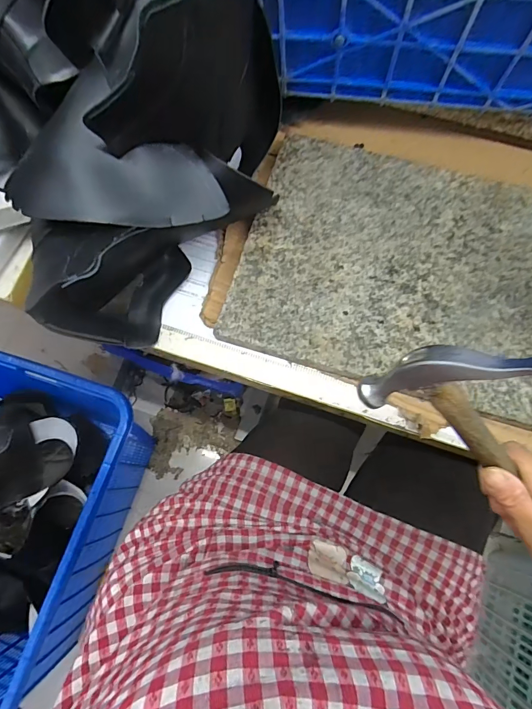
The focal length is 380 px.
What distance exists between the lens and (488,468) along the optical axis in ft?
0.926

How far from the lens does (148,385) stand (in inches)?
48.57

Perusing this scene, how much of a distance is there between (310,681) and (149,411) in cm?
108.4

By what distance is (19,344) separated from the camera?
1.282m

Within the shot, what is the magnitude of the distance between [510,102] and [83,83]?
47.8cm

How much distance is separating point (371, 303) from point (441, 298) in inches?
3.25

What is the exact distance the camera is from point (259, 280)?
1.573ft

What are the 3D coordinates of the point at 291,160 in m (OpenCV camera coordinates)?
(0.034, -0.248, 0.535)

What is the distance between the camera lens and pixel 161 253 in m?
0.505

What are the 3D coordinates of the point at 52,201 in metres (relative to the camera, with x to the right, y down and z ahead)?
(-0.208, -0.145, 0.397)

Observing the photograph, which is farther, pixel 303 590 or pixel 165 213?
pixel 165 213

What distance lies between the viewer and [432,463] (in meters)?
0.512

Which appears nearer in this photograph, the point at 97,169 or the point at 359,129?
the point at 97,169

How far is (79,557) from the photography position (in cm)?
75.3

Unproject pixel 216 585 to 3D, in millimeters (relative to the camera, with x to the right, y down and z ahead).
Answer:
(-44, 206, 319)

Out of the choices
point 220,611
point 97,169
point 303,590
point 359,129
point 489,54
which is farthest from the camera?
point 359,129

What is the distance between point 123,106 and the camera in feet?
1.124

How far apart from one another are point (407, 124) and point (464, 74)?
11.4 cm

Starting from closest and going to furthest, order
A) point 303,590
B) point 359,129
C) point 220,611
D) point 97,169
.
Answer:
1. point 220,611
2. point 303,590
3. point 97,169
4. point 359,129

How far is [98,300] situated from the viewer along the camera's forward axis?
1.565ft

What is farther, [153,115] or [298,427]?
[298,427]

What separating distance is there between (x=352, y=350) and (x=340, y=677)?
0.314 metres

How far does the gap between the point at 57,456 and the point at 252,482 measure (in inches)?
28.83
